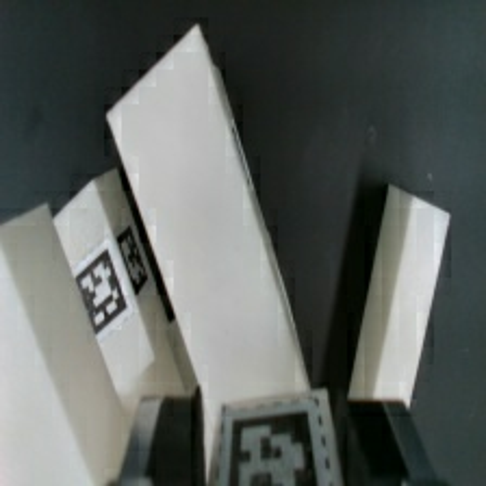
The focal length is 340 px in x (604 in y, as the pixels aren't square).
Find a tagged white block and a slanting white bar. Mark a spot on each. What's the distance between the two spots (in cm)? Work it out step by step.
Tagged white block: pixel (96, 231), depth ≈ 16.6 cm
Slanting white bar: pixel (413, 231), depth ≈ 17.7 cm
Difference across the image ≈ 15.8 cm
Depth difference = 17.7 − 16.6 = 1.1 cm
Total distance = √(difference across the image² + depth difference²) = √(15.8² + 1.1²) = 15.8 cm
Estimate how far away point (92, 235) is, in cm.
16.6
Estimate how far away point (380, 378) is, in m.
0.18
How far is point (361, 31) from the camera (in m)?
0.19
